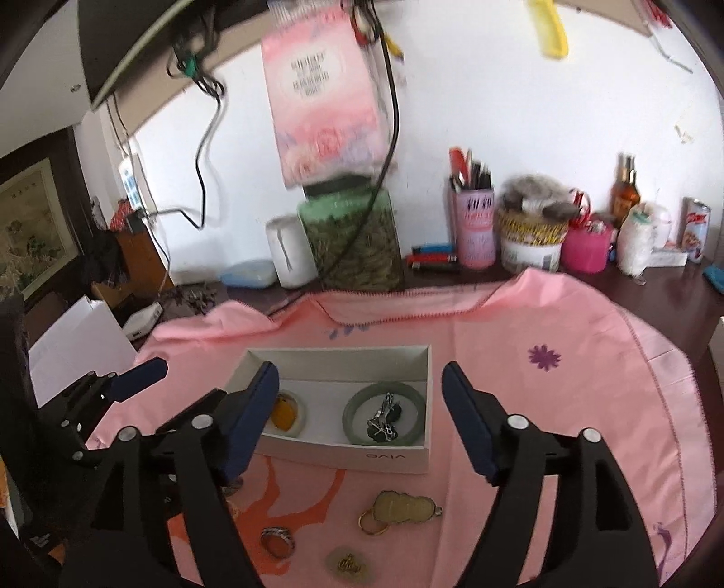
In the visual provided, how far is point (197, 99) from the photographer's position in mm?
366

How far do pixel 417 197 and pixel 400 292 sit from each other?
162 millimetres

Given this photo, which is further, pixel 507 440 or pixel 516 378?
pixel 516 378

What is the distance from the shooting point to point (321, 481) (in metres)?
0.182

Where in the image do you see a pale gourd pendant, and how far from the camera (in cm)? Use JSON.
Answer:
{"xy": [405, 506], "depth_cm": 14.8}

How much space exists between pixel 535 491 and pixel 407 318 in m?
0.283

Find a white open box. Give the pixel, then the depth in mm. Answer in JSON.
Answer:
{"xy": [362, 457], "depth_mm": 169}

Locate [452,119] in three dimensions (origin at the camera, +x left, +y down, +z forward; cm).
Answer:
(-13.5, -25.6, 32.7)

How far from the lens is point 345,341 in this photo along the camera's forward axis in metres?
0.325

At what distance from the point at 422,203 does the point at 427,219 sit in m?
0.028

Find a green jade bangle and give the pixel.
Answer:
[357, 402]

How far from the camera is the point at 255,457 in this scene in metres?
0.208

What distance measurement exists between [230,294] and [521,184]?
21.80 inches

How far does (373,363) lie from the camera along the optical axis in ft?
0.804

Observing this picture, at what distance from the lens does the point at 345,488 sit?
0.174 metres

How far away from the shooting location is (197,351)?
1.200 ft

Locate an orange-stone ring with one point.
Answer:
(278, 540)

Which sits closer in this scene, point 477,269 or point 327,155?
point 327,155

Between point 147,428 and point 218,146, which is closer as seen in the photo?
point 147,428

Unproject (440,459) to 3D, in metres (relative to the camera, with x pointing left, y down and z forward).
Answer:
(-0.061, 0.124, 0.177)

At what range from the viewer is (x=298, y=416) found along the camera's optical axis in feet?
0.758
